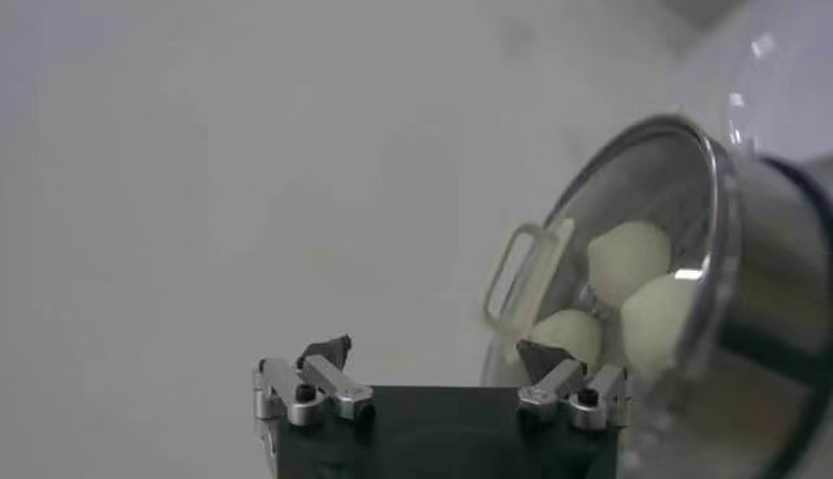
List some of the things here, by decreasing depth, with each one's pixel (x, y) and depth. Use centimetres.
white round ball: [579, 333], 40.1 cm
white round ball: [622, 259], 37.3 cm

